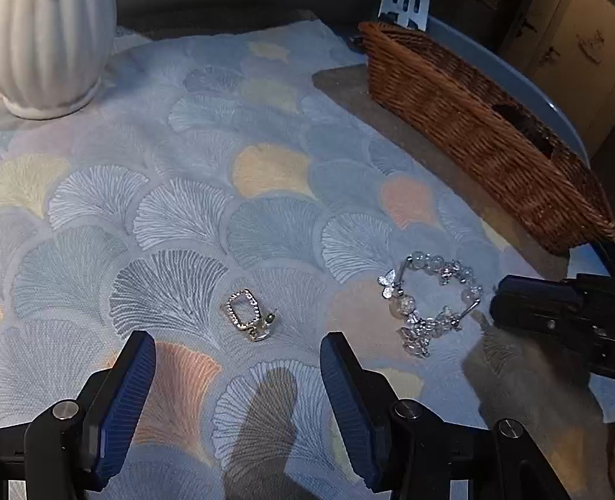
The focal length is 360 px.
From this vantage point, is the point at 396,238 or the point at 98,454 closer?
the point at 98,454

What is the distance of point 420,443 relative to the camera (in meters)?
0.070

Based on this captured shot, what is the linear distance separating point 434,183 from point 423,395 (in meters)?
0.167

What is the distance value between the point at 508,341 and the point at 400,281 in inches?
3.29

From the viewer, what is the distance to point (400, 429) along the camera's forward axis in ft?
0.251

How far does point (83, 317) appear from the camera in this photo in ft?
0.399

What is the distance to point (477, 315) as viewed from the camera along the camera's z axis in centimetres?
19.7

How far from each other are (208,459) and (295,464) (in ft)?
0.106

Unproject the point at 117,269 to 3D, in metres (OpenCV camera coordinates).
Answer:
(-0.080, 0.009, 0.138)

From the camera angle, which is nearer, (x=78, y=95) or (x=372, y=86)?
(x=78, y=95)

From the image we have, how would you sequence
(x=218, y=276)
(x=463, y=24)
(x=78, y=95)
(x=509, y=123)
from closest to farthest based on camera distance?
(x=218, y=276)
(x=78, y=95)
(x=509, y=123)
(x=463, y=24)

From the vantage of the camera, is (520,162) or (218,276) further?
(520,162)

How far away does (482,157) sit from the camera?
0.276m

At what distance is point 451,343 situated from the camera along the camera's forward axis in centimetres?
17.8

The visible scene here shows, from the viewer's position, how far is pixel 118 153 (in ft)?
0.587

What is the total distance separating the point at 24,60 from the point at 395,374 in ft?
0.823

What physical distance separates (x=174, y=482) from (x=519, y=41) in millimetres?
1901

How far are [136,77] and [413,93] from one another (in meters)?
0.226

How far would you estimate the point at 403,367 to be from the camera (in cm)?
16.0

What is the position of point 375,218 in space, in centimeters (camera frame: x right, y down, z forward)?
(4.1, -1.9, 21.5)

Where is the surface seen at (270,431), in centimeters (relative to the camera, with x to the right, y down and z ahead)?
(-1.1, 6.8, 12.4)

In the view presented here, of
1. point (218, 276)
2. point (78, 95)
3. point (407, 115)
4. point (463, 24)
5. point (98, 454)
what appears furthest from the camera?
point (463, 24)

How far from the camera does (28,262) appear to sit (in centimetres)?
12.4
